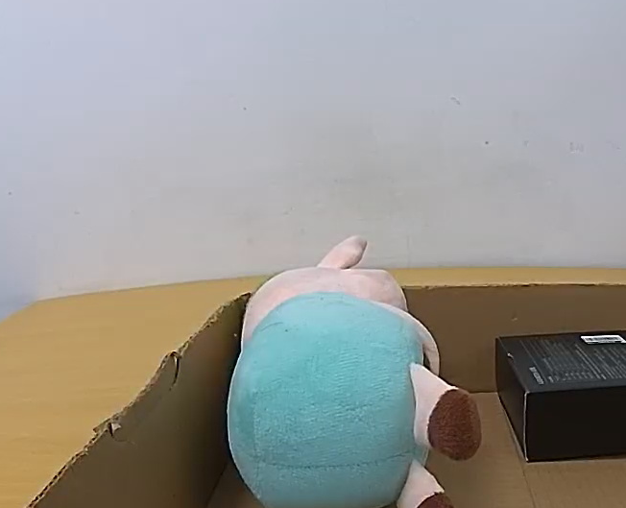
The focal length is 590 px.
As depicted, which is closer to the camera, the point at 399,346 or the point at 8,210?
the point at 399,346

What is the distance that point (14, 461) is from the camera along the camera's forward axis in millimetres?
359

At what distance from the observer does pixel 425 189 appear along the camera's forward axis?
86.0 cm

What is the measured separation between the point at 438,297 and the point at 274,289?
0.123m

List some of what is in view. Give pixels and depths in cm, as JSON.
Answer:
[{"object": "teal-and-pink plush", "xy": [326, 409], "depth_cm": 22.7}, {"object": "black box", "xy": [587, 395], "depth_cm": 28.5}]

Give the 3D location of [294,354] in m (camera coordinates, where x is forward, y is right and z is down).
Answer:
(0.241, -0.008, 0.041)

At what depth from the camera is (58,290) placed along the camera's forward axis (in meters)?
0.936

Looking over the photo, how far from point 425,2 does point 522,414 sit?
69.7 centimetres

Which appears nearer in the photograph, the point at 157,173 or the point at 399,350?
the point at 399,350

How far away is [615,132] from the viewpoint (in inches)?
32.13

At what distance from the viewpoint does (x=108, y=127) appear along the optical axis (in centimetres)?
88.5

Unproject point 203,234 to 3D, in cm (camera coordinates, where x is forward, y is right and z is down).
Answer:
(90.1, -16.7, -3.4)

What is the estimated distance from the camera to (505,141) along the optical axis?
83.6cm

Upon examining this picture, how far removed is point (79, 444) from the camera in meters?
0.377

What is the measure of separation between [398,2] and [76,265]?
63.5 centimetres

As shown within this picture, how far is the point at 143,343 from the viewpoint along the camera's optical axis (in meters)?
0.600

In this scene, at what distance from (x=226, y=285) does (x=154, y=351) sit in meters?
0.284

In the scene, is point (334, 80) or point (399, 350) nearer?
point (399, 350)
